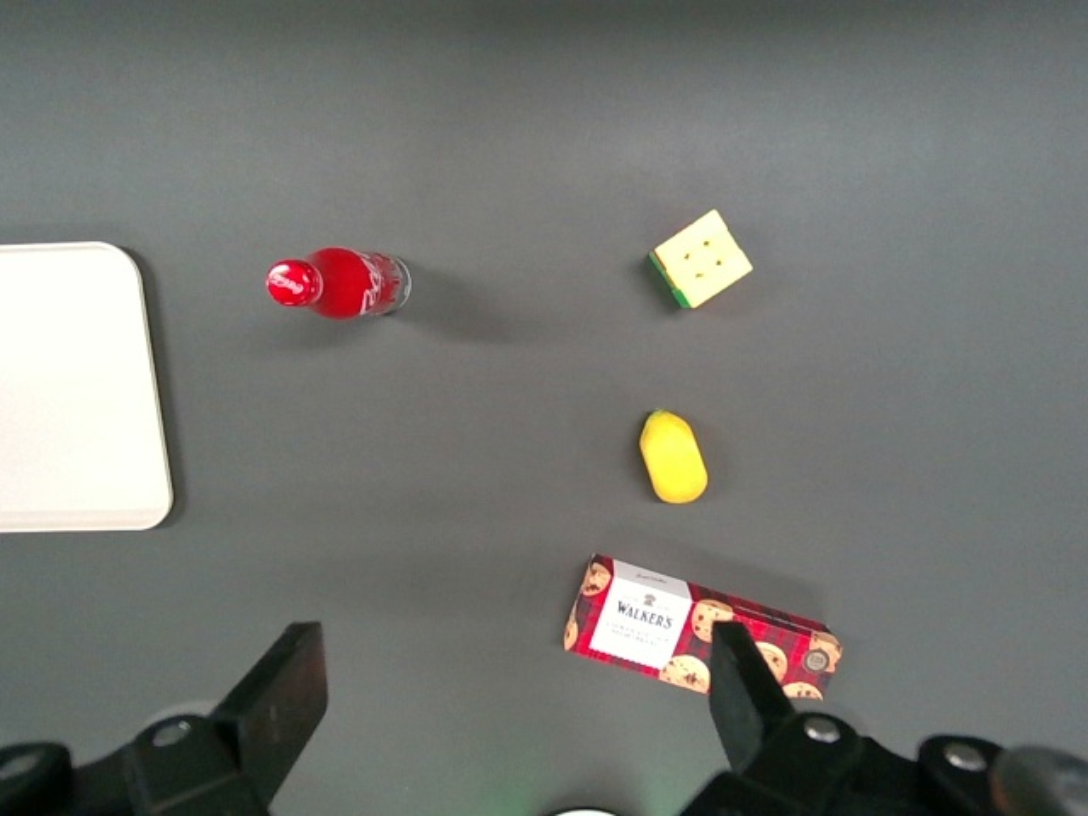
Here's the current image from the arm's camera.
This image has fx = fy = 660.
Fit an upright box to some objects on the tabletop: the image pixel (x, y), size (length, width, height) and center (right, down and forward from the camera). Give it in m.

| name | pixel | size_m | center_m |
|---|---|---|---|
| red bottle | [330, 283] | [0.047, 0.045, 0.200] | [-0.129, -0.090, 0.479] |
| yellow mango | [668, 446] | [0.075, 0.045, 0.058] | [0.108, 0.040, 0.564] |

